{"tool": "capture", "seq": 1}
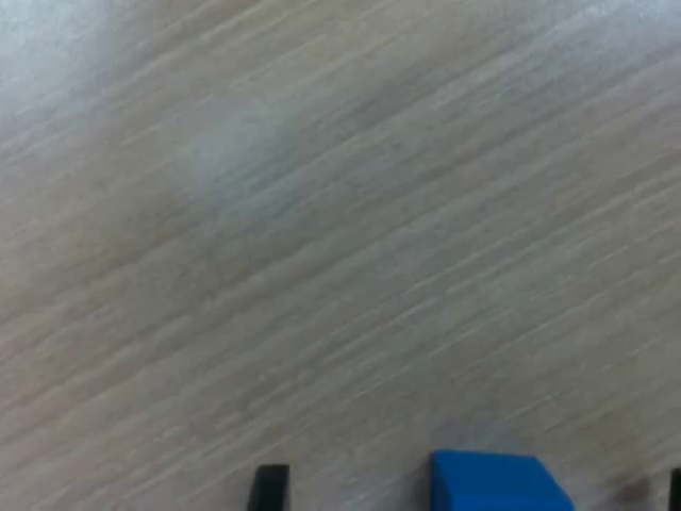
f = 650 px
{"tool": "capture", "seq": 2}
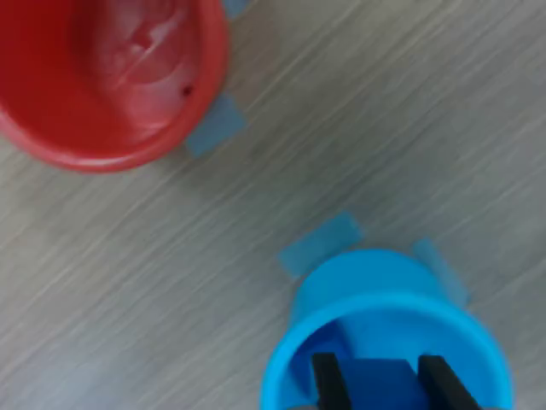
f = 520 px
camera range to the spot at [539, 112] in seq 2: 247 millimetres
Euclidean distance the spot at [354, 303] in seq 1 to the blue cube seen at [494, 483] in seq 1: 50 millimetres
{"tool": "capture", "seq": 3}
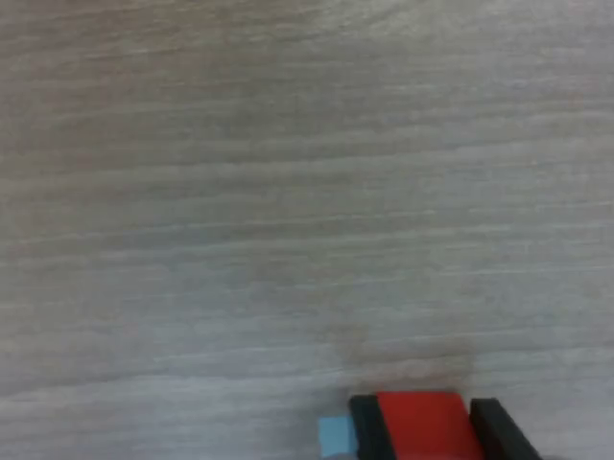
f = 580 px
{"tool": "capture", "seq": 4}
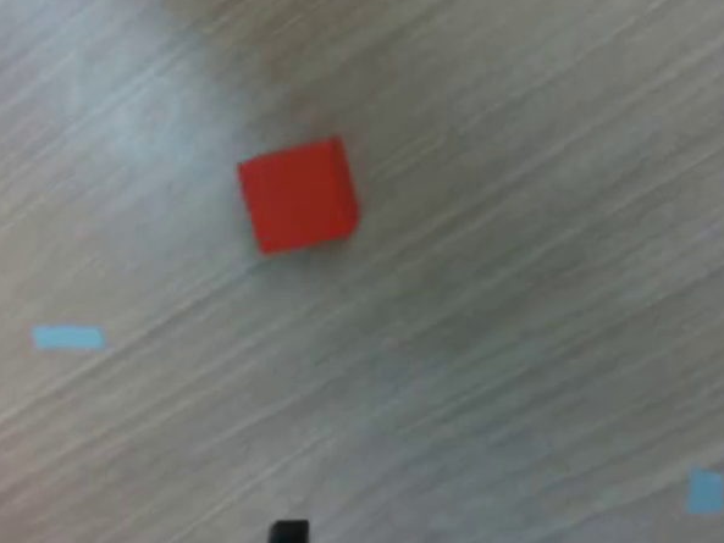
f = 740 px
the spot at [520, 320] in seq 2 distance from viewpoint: 275 millimetres
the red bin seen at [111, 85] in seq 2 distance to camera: 254 millimetres
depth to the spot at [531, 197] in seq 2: 258 millimetres
